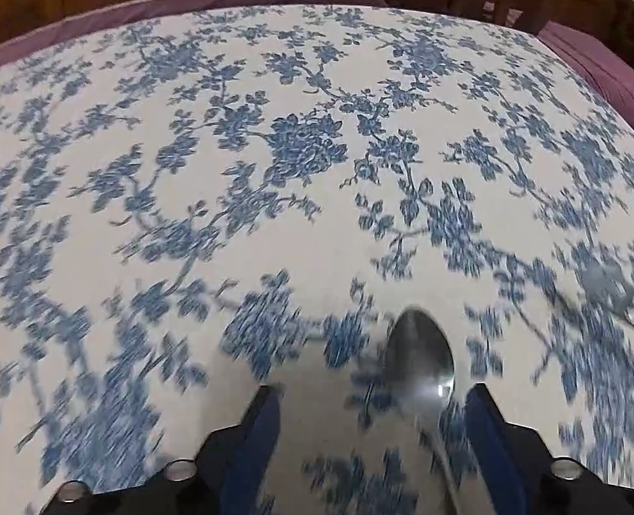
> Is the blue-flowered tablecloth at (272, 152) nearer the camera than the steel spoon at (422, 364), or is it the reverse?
The steel spoon.
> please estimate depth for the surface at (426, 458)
Around 13 centimetres.
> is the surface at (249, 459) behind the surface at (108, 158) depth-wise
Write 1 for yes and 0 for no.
0
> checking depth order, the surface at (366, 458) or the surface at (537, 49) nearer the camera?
The surface at (366, 458).
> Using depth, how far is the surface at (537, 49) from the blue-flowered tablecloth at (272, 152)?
Around 42 centimetres.
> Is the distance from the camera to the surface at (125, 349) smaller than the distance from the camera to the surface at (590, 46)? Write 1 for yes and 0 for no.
1
